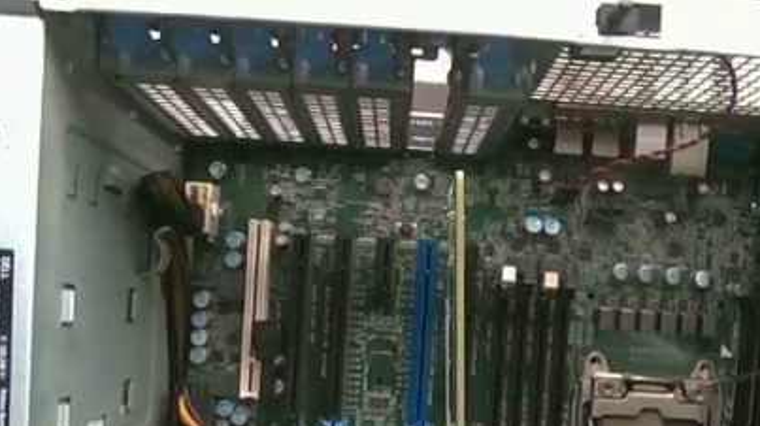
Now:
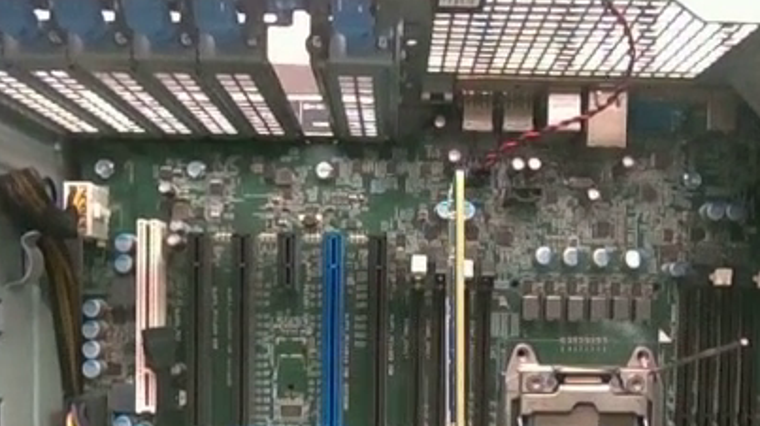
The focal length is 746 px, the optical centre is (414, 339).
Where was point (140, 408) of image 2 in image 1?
[243, 393]
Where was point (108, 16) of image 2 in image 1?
[274, 42]
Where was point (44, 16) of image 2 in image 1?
[216, 39]
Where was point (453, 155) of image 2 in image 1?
[543, 175]
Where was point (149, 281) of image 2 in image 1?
[258, 277]
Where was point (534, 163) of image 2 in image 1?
[617, 185]
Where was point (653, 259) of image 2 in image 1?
[719, 279]
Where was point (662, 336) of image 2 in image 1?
[724, 351]
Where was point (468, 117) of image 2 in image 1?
[560, 141]
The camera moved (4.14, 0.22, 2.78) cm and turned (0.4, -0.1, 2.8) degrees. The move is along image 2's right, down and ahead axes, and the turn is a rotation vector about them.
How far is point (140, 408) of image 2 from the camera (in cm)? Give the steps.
Same point in image 1: (243, 393)
Lens distortion: small
Corrected for the turn = (243, 393) rotated by (-0.4, 0.1, -2.8) degrees = (247, 406)
Disparity in x = 247 - 140 = 107 px
Pixels from centre = 247 - 414 = -167 px
Depth = (focal length * move right - pixels from centre * move ahead) / disparity = (746 * 4.14 - (-167) * 2.78) / 107 = (3088.44 - (-464.26)) / 107 = 3552.7 / 107 = 33.2 cm
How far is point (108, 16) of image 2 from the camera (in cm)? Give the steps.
Same point in image 1: (274, 42)
Lens distortion: small
Corrected for the turn = (274, 42) rotated by (-0.4, 0.1, -2.8) degrees = (262, 55)
Disparity in x = 262 - 108 = 154 px
Pixels from centre = 262 - 414 = -152 px
Depth = (focal length * move right - pixels from centre * move ahead) / disparity = (746 * 4.14 - (-152) * 2.78) / 154 = (3088.44 - (-422.56)) / 154 = 3511 / 154 = 22.8 cm
